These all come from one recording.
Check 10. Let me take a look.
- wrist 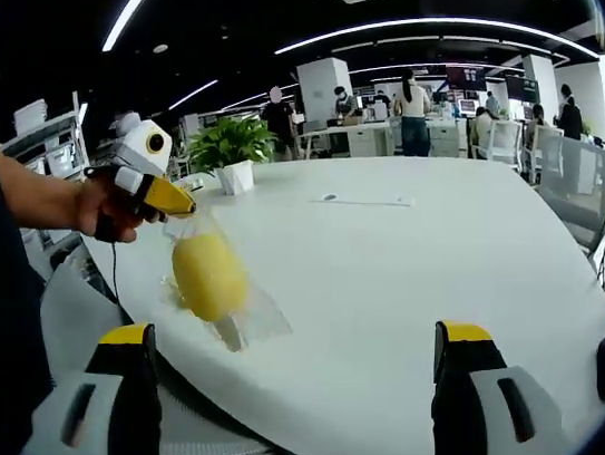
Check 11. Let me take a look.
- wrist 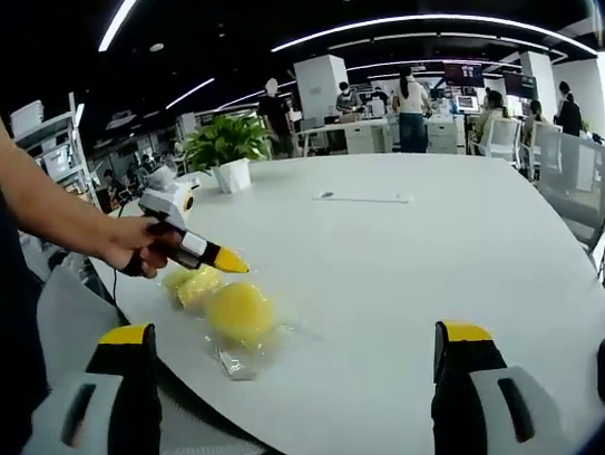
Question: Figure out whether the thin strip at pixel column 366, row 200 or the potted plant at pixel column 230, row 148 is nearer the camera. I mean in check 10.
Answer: the thin strip

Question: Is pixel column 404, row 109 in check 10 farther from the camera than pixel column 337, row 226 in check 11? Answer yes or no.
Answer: yes

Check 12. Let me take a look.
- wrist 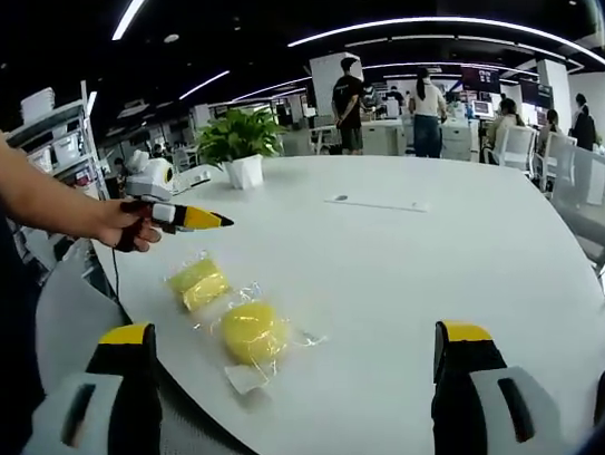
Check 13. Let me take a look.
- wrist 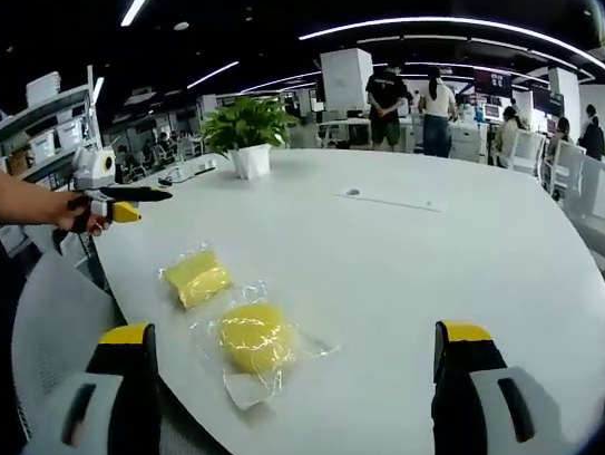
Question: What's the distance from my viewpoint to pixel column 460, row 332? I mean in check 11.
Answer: 7.8 centimetres

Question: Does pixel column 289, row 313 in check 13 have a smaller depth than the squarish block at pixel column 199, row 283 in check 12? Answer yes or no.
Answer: yes

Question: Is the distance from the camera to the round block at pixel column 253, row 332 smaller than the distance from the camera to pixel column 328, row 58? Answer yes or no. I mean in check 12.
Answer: yes

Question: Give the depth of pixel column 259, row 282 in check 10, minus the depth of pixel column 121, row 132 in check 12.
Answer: -380.3 centimetres

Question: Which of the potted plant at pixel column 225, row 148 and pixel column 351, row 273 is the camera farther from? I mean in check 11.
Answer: the potted plant at pixel column 225, row 148

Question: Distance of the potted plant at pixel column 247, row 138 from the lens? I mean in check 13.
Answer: 81.1 centimetres

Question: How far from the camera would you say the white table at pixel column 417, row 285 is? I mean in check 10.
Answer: 31.1 centimetres

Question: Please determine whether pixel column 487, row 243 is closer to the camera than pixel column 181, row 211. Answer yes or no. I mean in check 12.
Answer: no

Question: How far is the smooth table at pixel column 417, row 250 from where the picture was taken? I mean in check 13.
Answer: 37.1 centimetres

